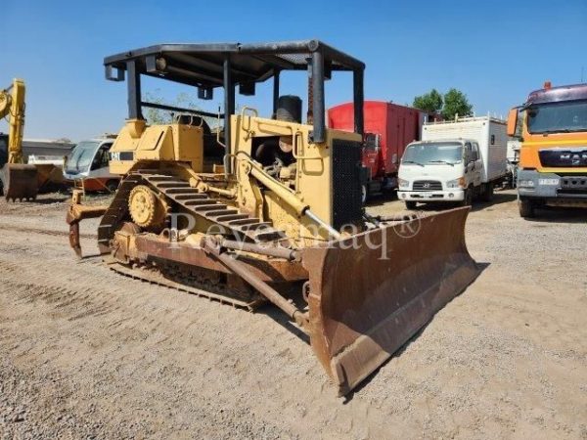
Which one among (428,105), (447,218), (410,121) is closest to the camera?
(447,218)

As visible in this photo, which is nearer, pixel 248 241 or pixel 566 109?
pixel 248 241

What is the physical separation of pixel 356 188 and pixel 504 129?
45.8ft

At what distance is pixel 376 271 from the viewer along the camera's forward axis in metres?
4.07

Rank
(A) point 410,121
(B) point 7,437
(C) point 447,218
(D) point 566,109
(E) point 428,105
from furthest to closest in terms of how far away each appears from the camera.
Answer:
(E) point 428,105 → (A) point 410,121 → (D) point 566,109 → (C) point 447,218 → (B) point 7,437

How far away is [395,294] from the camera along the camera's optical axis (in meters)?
4.28

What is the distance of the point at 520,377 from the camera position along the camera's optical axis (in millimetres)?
3371

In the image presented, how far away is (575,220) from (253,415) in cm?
1055

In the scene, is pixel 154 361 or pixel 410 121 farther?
pixel 410 121

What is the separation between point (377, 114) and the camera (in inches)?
623

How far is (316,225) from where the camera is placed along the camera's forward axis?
195 inches

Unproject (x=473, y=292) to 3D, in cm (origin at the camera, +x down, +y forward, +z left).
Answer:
(85, 535, -210)

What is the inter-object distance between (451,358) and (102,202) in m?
13.0

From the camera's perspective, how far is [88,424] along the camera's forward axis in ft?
9.19

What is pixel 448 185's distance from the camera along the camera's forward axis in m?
12.4

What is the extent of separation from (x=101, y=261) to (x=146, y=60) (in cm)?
308

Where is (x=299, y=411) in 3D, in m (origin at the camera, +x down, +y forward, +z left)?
(1.25, 2.99, -0.04)

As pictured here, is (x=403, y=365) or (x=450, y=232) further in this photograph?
(x=450, y=232)

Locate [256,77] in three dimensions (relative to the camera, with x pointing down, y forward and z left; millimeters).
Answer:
(-2059, 6629, 531)

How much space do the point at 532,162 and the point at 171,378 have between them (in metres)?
9.83

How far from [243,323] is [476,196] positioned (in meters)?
13.0

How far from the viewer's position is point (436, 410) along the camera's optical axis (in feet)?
9.78

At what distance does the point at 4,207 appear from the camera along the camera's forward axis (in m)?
15.0
